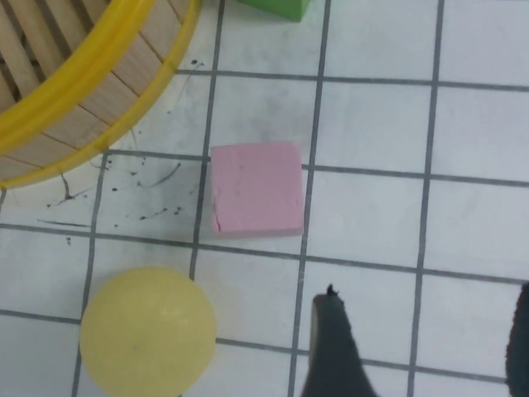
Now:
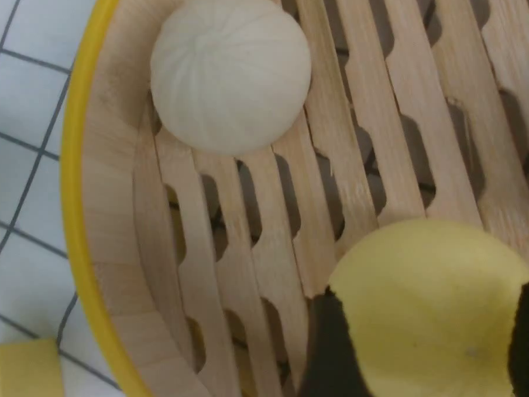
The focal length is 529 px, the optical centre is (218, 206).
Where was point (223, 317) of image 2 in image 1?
out of view
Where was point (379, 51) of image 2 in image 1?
out of view
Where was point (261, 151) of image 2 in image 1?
out of view
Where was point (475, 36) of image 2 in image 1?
out of view
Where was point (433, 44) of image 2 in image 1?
out of view
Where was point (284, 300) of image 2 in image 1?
out of view
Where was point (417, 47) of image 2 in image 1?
out of view
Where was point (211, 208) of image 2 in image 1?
out of view
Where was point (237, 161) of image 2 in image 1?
out of view
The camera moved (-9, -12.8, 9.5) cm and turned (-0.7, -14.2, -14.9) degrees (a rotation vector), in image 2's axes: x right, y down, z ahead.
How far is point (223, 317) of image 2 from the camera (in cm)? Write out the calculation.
Same point in image 1: out of view, so can't triangulate
Depth by eye: about 18.1 cm
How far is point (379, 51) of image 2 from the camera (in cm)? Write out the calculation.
Same point in image 1: out of view, so can't triangulate
Depth by eye: about 17.3 cm
